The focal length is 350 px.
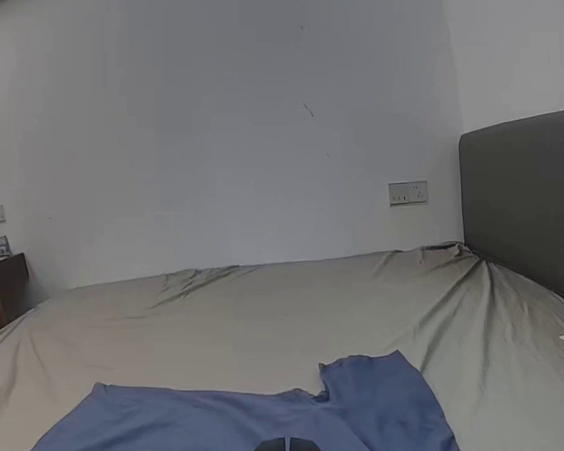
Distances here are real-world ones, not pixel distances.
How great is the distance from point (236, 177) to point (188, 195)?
235 mm

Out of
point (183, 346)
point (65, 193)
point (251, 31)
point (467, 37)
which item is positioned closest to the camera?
point (183, 346)

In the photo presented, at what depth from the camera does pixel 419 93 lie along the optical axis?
141.7 centimetres

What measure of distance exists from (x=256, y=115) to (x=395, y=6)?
2.695ft

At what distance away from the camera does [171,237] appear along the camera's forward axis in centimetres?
156.4

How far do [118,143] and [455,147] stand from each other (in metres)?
1.522

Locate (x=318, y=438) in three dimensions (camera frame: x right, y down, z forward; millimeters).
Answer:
(49, 289, 416)

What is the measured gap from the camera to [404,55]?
1.400 m

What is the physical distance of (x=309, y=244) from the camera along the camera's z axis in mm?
1530

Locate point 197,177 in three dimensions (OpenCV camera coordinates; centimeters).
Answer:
(-36.8, -22.0, 152.3)

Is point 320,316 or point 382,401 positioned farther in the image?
point 320,316

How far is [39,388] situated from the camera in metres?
0.616

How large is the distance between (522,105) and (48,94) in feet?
6.774

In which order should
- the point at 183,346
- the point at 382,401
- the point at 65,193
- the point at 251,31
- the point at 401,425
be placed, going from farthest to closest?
the point at 65,193 > the point at 251,31 > the point at 183,346 > the point at 382,401 > the point at 401,425

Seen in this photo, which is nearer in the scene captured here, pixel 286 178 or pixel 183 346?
pixel 183 346

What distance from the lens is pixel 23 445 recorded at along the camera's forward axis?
0.420m

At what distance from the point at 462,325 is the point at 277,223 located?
0.960 meters

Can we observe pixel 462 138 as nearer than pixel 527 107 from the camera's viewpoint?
No

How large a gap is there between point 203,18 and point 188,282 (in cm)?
118.7

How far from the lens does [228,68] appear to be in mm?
1457

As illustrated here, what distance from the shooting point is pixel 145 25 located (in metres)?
1.448

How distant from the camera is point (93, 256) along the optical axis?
1598 millimetres

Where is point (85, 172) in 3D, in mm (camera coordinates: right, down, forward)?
(-952, -290, 1549)
